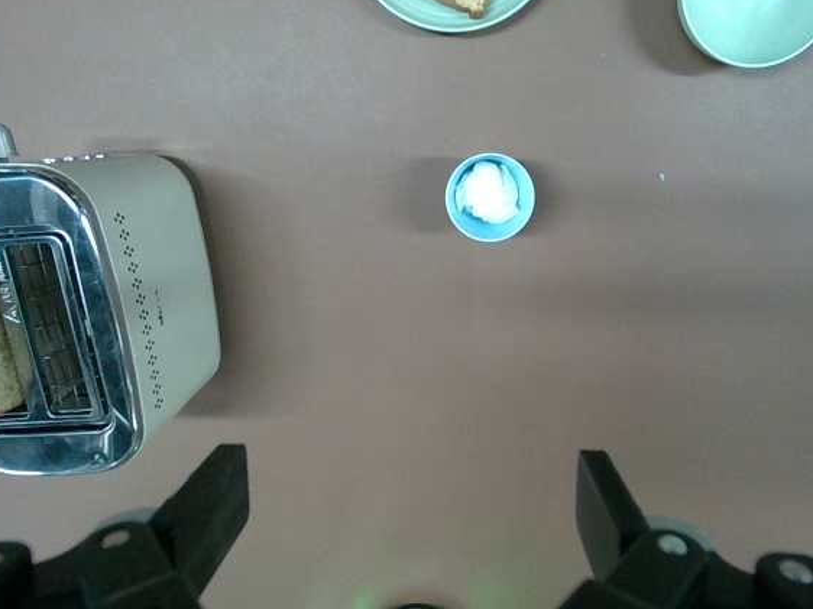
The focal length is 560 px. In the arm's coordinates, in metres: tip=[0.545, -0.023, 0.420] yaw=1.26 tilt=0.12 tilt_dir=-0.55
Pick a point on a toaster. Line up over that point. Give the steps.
Toaster: pixel (94, 265)
Spot straight below the gripper: (450, 243)
Gap right in the picture ≈ -0.258 m
Gap up in the picture ≈ 0.019 m, ignoring height (the point only appears below the landing spot because of the viewpoint)
Picture right, in the arm's axes = (cos(yaw), sin(yaw)) = (cos(1.26), sin(1.26)) = (0.306, 0.952)
Picture up, in the arm's axes = (-sin(yaw), cos(yaw)) = (-0.952, 0.306)
Move = gap right × picture right + gap up × picture up = -0.258 × (0.306, 0.952) + 0.019 × (-0.952, 0.306) = (-0.097, -0.240) m
New position = tip + move = (0.545, -0.023) + (-0.097, -0.240) = (0.448, -0.263) m
Length of the move = √((-0.097)² + (-0.240)²) = 0.259 m
Lined up before the move (within 0.02 m)? 0.259 ≥ 0.02, so no
